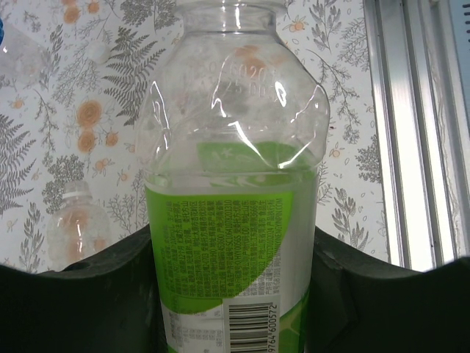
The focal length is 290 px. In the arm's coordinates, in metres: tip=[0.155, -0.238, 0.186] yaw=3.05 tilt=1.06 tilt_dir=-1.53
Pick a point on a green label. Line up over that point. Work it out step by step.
Green label: at (231, 243)
Where the gripper would land: (234, 213)
Error right in the image ≈ 0.015 m
Error up in the image ≈ -0.012 m
Image right, in the arm's axes = (cos(yaw), sin(yaw)) = (cos(3.05), sin(3.05)) = (-0.996, 0.091)
Image up, in the arm's axes = (-sin(yaw), cos(yaw)) = (-0.091, -0.996)
Move = error right × image right + error up × image up = 0.015 × (-0.996, 0.091) + (-0.012) × (-0.091, -0.996) = (-0.014, 0.013) m
Goal = tip + move = (0.155, -0.238) + (-0.014, 0.013) = (0.141, -0.225) m
Length of the move = √((-0.014)² + 0.013²) = 0.019 m
Lined up already (within 0.02 m)? 0.019 < 0.02, so yes
